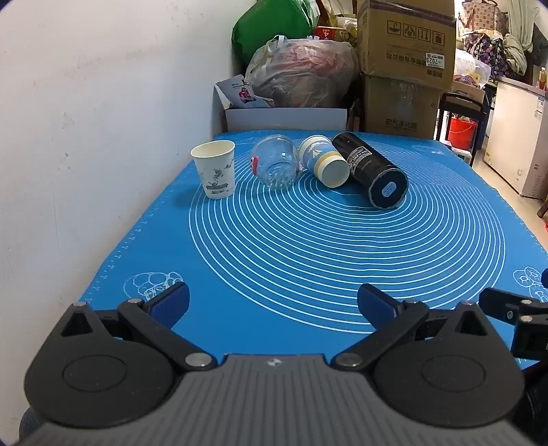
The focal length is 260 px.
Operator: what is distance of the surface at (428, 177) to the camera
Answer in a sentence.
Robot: Its depth is about 448 millimetres.
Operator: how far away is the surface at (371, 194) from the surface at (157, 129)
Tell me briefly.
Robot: Around 399 millimetres, point to point.
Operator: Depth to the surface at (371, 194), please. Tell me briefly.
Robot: Looks like 343 millimetres.
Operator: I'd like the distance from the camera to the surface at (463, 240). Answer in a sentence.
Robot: That's 292 millimetres.
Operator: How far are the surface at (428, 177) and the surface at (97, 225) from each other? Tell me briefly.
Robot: Approximately 591 millimetres.
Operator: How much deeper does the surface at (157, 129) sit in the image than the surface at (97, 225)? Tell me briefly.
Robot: Roughly 128 millimetres farther from the camera.
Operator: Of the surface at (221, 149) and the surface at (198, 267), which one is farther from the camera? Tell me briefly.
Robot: Farther: the surface at (221, 149)
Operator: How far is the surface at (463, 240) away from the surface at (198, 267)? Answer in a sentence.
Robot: I'd say 357 millimetres.
